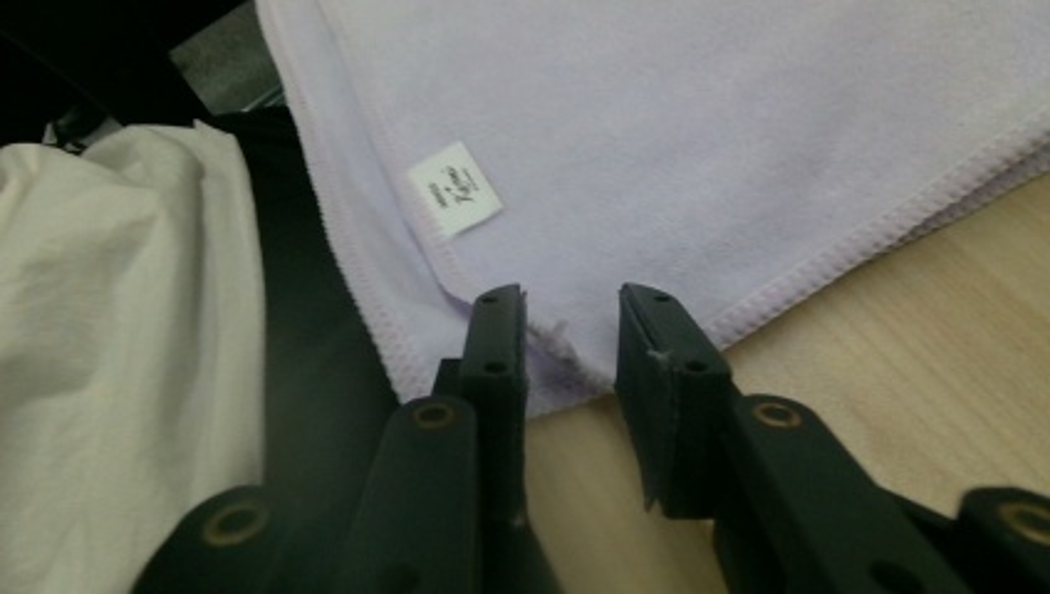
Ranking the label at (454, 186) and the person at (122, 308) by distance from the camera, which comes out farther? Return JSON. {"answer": "person"}
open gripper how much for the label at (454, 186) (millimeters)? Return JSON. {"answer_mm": 19}
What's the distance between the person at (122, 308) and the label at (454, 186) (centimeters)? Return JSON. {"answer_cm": 15.3}
